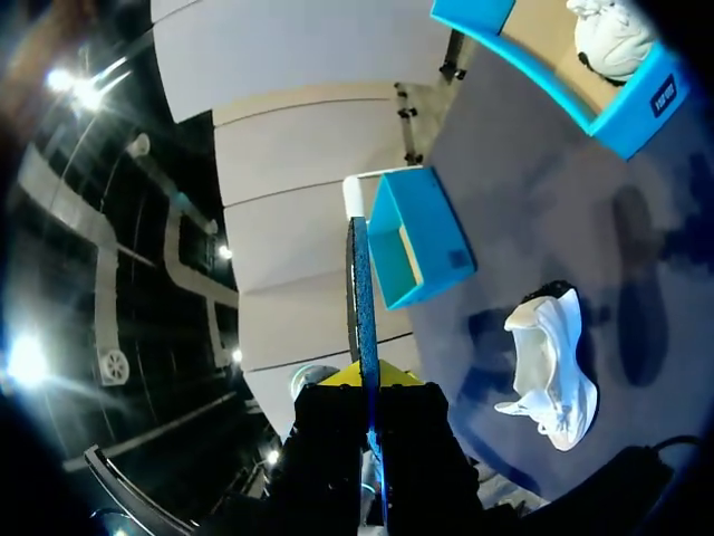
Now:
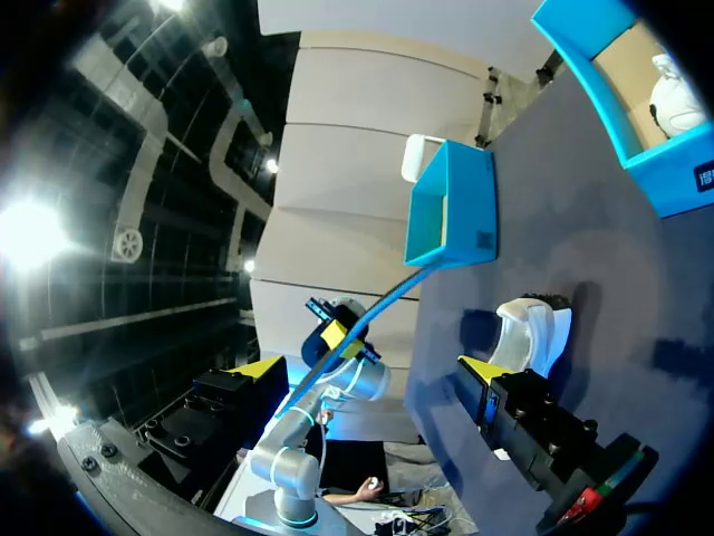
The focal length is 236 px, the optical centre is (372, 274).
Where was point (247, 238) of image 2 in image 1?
[225, 329]
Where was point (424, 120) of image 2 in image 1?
[351, 159]
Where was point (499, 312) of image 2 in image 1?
[507, 327]
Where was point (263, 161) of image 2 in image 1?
[215, 249]
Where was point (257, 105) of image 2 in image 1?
[192, 196]
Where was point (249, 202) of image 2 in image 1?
[215, 294]
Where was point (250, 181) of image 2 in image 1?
[209, 273]
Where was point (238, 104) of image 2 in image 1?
[175, 199]
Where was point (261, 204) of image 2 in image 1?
[227, 293]
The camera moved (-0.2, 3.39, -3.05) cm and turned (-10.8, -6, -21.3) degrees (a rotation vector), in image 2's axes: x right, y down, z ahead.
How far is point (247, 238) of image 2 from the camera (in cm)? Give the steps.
Match in image 1: (225, 329)
Lens distortion: too large to triangulate
Depth ≈ 536.6 cm
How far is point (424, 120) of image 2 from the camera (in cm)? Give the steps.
Match in image 1: (351, 159)
Lens distortion: too large to triangulate
Depth ≈ 174.9 cm
